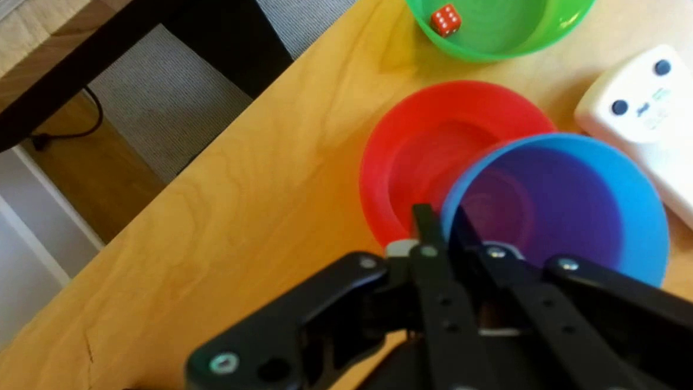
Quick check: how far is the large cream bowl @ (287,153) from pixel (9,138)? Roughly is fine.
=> The camera can't see the large cream bowl from here.
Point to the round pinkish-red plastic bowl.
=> (430,135)
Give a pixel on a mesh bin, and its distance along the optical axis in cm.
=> There isn't a mesh bin in this view.
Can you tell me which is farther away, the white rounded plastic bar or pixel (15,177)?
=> Pixel (15,177)
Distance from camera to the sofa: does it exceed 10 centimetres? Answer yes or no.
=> I can't answer that: there isn't a sofa in the photo.
